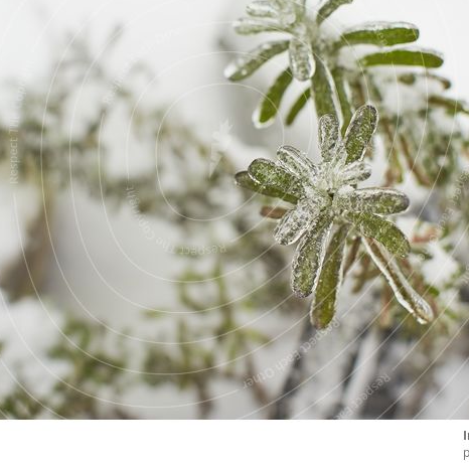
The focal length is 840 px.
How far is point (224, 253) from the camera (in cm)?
18.6
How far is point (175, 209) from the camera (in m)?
0.186
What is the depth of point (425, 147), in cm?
18.5
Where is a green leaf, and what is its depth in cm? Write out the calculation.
Location: (329, 281)
Edge pixels: (318, 328), (341, 225)
Size in pixels = √((341 - 318)² + (328 - 225)²) = 106 px
Physical size ≈ 2.2 cm
Depth = focal length · physical size / size in pixels = 840 · 2.2 / 106 = 17.4 cm
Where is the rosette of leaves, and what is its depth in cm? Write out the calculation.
Location: (335, 213)
Edge pixels: (319, 121), (422, 322)
Size in pixels = √((422 - 319)² + (322 - 121)²) = 226 px
Physical size ≈ 4.5 cm
Depth = focal length · physical size / size in pixels = 840 · 4.5 / 226 = 16.7 cm
